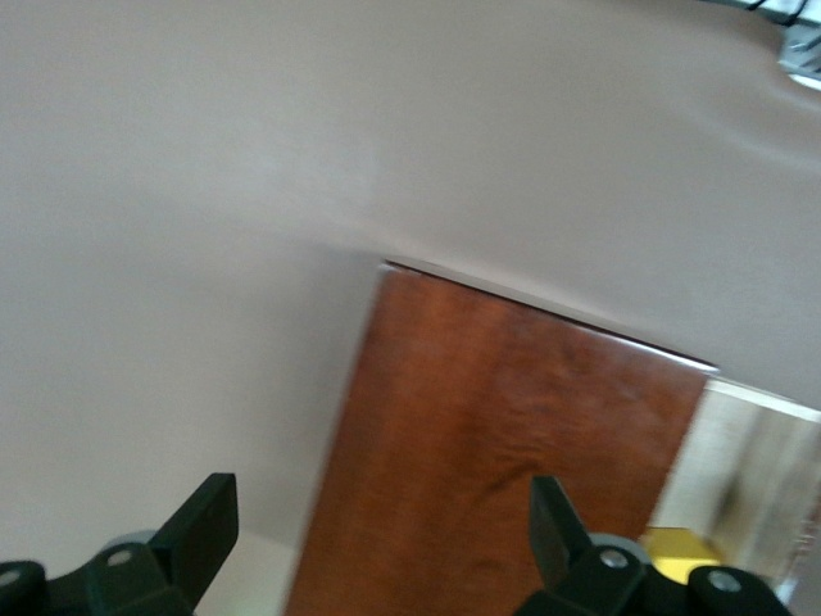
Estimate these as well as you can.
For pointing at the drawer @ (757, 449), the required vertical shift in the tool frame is down.
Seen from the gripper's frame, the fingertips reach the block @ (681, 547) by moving 25.0 cm right, 17.2 cm down and 26.5 cm forward.
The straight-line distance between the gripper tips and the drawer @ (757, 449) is 42.6 cm.
